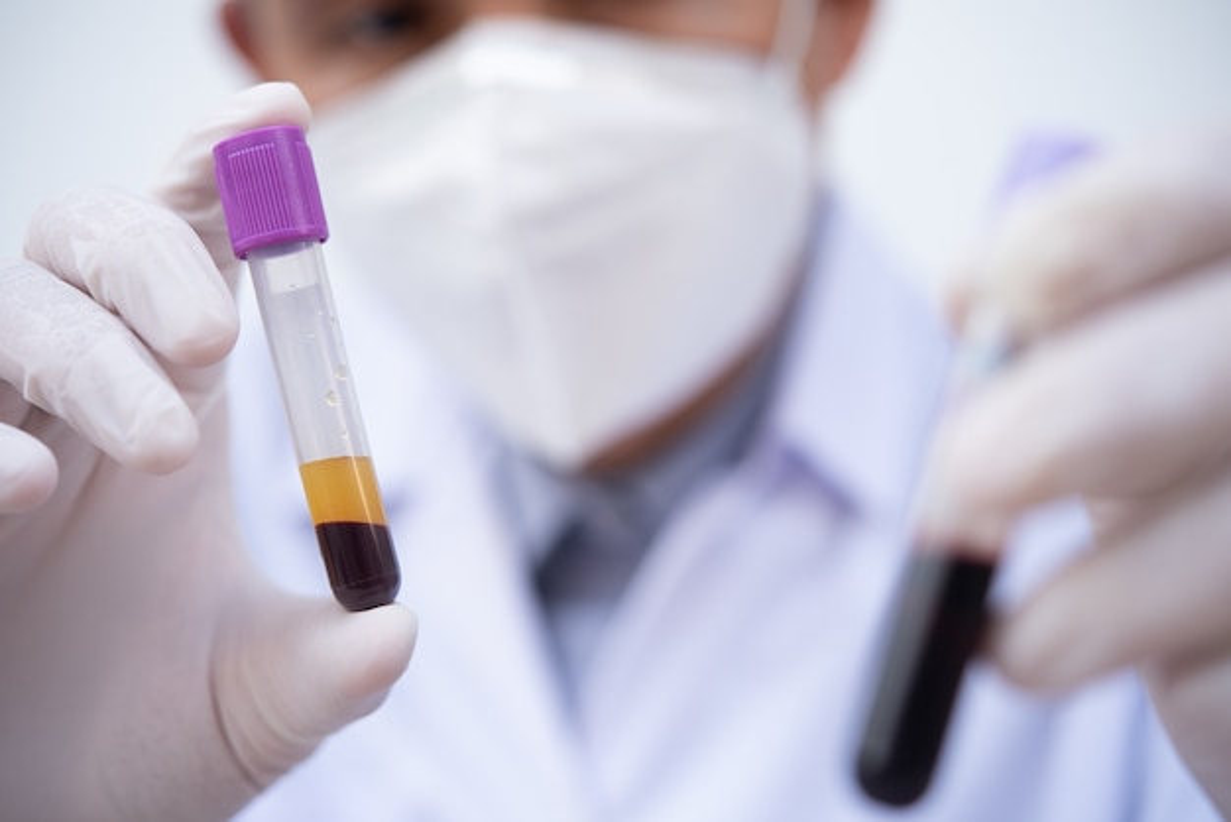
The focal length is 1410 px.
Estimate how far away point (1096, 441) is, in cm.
27.8
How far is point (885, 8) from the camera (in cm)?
50.3
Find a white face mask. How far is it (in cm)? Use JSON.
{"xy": [577, 217], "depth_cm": 39.0}
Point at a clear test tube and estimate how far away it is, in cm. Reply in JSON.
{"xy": [309, 354], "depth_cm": 19.6}
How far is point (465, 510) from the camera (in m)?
0.444
